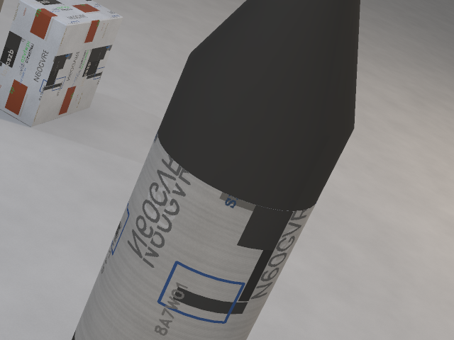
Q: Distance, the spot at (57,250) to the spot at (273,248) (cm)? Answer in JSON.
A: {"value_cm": 22.3}
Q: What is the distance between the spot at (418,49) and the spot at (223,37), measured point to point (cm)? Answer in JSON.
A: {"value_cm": 154.5}
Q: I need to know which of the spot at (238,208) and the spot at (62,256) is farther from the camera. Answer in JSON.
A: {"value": "spot at (62,256)"}
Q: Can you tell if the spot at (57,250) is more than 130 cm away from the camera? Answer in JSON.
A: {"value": false}
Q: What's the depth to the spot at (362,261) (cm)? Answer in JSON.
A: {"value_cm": 70.6}
